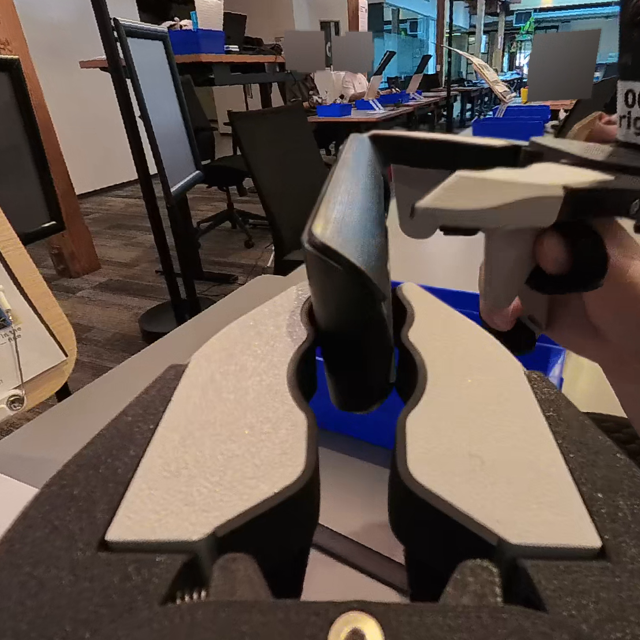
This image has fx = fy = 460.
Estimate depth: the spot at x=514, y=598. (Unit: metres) 0.061 metres
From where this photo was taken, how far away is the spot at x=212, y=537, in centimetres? 6.5 centimetres
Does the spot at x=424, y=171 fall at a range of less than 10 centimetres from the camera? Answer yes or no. no
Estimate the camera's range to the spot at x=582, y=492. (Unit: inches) 2.6 inches
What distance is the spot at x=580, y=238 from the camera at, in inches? 7.0 inches
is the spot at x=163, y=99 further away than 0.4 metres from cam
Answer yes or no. yes
